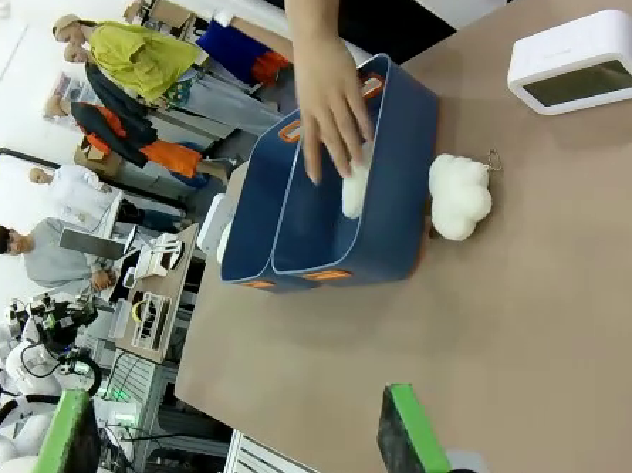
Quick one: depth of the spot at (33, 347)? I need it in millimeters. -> Roughly 1054 mm from the viewpoint.
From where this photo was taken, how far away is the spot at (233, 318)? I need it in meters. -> Around 1.015 m.
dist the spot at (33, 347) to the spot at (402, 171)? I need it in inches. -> ~37.5 in
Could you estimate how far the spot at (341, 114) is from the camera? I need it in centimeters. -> Close to 57.8 cm.
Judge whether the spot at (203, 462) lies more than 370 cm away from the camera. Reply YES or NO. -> NO
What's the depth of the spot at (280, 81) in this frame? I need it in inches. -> It's roughly 146.6 in from the lens.
